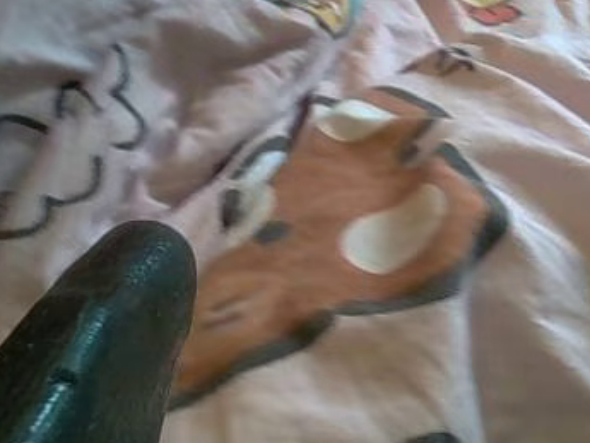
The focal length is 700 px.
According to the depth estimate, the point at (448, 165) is 0.279 meters from the camera.
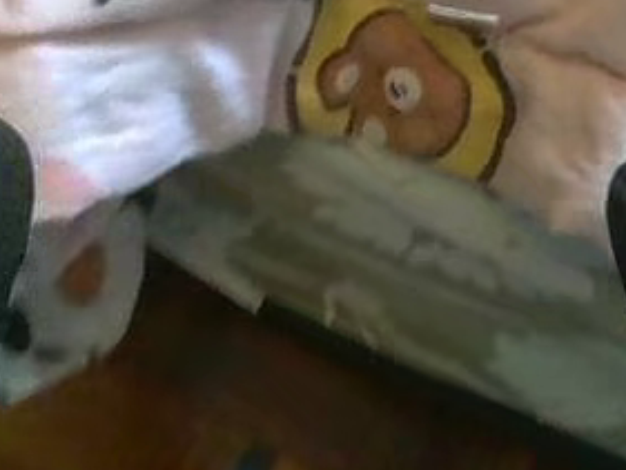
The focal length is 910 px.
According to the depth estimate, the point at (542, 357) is 0.419 meters from the camera.
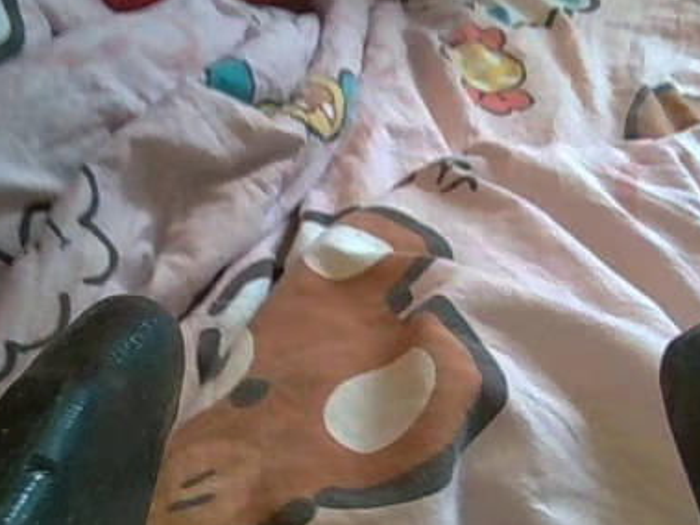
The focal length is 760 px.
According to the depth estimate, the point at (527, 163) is 0.400 meters from the camera.
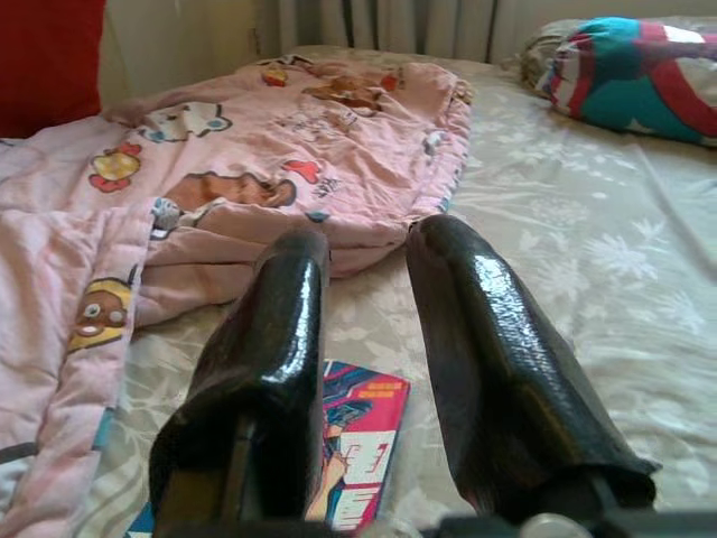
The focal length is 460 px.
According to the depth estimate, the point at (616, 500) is 0.060 meters from the camera.
